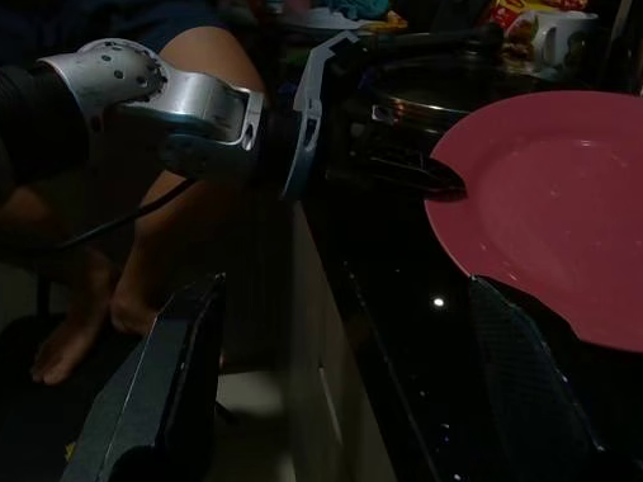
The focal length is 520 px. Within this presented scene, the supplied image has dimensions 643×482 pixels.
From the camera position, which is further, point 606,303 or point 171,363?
point 606,303

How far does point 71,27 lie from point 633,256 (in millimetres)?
763

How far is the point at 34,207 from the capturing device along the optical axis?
2.405 ft

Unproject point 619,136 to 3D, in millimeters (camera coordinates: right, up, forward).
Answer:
(205, 72, 352)

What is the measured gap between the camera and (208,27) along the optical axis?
0.68m

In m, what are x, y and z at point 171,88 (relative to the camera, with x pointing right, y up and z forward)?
(-0.084, 0.086, 0.280)

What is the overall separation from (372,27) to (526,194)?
69.4 centimetres

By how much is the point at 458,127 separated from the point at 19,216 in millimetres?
632

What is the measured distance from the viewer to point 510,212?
32.1 cm

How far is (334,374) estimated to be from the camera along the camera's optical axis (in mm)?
477

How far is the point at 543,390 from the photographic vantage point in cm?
8.0

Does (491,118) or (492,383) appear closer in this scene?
(492,383)

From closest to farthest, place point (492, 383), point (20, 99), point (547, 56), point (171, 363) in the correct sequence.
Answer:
point (171, 363) → point (492, 383) → point (20, 99) → point (547, 56)

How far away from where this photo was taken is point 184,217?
0.69 meters

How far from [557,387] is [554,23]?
29.08 inches

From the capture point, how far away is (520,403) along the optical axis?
88mm

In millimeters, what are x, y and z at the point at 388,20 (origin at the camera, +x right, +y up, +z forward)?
(133, 435, 988)

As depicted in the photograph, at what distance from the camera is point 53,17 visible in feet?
2.35

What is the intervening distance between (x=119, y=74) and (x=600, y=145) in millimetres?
314

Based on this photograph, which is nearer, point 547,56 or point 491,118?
point 491,118

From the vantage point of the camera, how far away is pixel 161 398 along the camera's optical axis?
71 mm

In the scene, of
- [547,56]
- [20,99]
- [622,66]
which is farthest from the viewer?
[547,56]

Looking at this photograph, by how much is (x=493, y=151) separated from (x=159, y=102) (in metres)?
0.22
